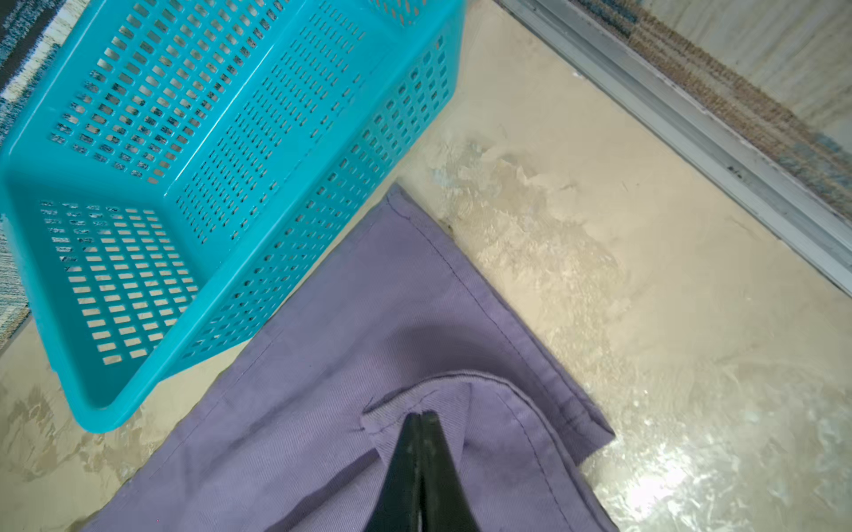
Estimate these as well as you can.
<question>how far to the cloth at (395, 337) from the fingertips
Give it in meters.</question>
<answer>About 0.141 m straight-line.</answer>
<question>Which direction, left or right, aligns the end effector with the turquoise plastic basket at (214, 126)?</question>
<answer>I'd say left.</answer>
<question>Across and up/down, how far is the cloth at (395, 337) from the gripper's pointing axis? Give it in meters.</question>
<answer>It's 0.022 m left and 0.065 m down.</answer>
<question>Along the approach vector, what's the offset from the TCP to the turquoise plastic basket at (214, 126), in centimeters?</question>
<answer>27.7 cm more.</answer>
